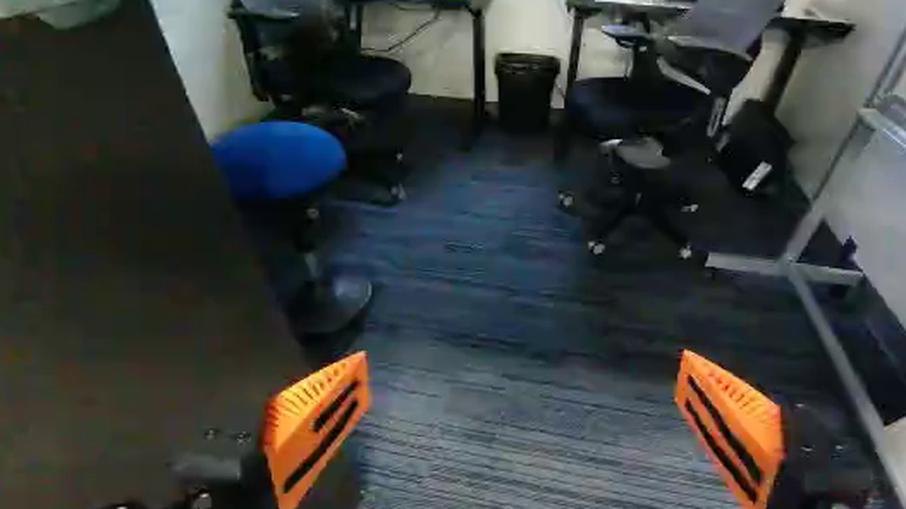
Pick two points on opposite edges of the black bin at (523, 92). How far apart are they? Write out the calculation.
True span ≈ 32.4 cm
Endpoints: (497, 92), (552, 92)
Span in pixels = 552 − 497 = 55 px
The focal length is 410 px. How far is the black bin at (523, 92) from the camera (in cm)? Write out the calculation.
Depth = focal length × true span ÷ span in pixels = 410 × 32.4 ÷ 55 = 241.5 cm
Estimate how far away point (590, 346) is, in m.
1.28
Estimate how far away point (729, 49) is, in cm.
110.3
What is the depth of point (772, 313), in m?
1.41
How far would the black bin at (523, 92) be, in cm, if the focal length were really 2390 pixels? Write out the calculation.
Depth = focal length × true span ÷ span in pixels = 2390 × 32.4 ÷ 55 = 1407.9 cm
